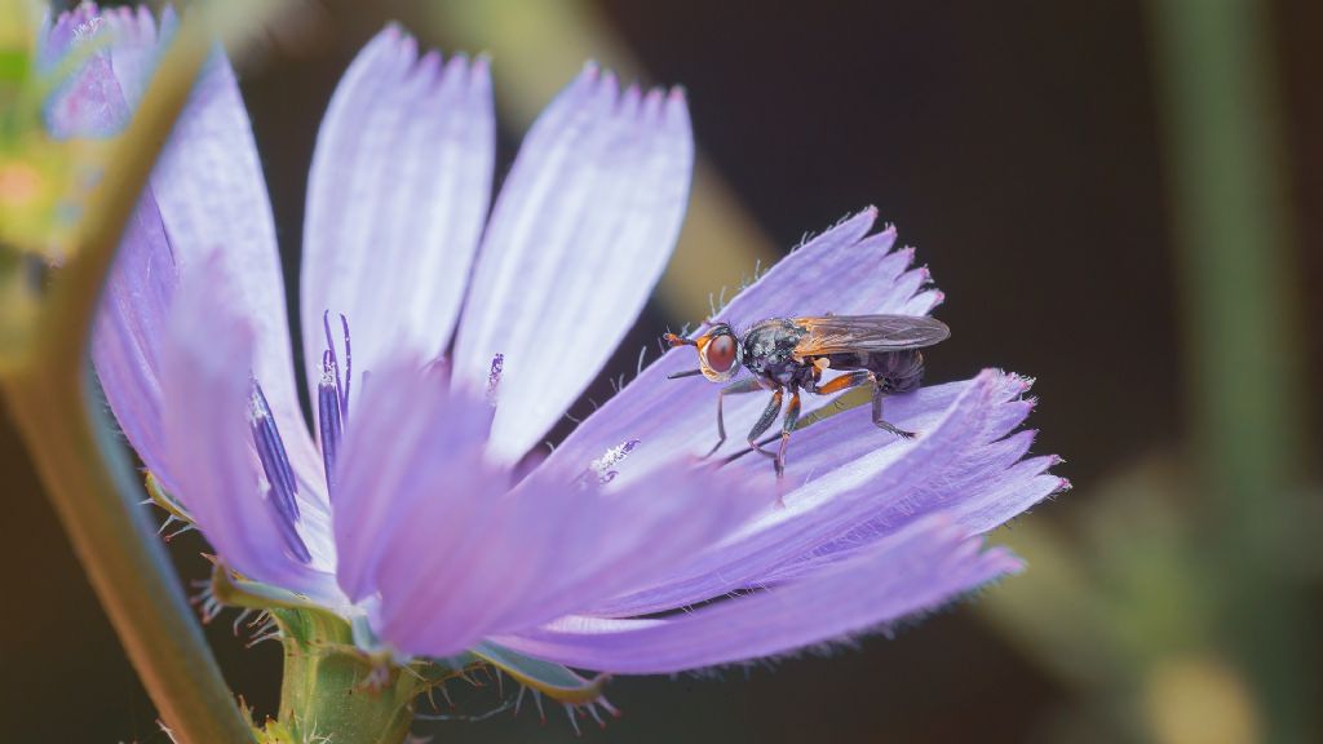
What distance is the green sepal located at (541, 674) from the camera at? A rough figure will do. Reply in plain English. Roughly 59 mm from the viewpoint.
I'm wondering how far the green sepal located at (541, 674) is from the pale lilac petal located at (783, 610). A rough figure will do. Reply in plain English. Approximately 7 mm.
what is distance of the pale lilac petal located at (783, 610) to the camera
A rough figure will do. Reply in plain English. 55 mm.
the spot at pixel (17, 217) further from lens than the spot at pixel (870, 344)
(yes/no) no
I'd like the distance from the camera to the purple stamen located at (277, 470). A rough figure will do. Reply in plain English. I'd say 65 mm.
The spot at pixel (259, 289) is how far from the camera? A rough figure will do. Reply in plain English. 70 mm or so.
